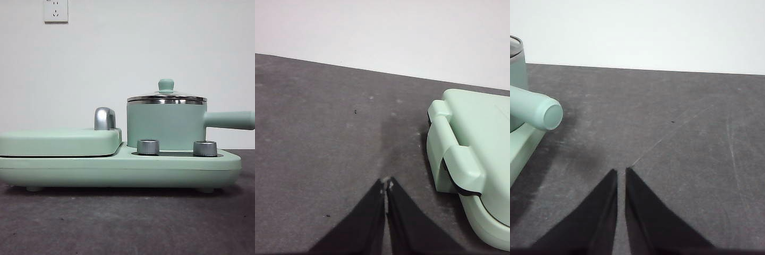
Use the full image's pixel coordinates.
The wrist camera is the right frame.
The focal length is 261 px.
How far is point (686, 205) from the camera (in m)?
0.294
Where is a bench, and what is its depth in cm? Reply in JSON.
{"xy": [691, 128], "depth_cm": 44.4}
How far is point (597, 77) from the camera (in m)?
0.653
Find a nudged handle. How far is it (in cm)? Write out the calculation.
Pixel: (523, 104)
Edge pixels: (517, 117), (530, 91)
Span in the image = √((530 − 517)² + (117 − 91)²) = 29 px
Actual span ≈ 2.7 cm
Distance from the camera = focal length × actual span / span in the image = 261 × 2.7 / 29 = 24.3 cm
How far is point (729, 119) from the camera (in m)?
0.473
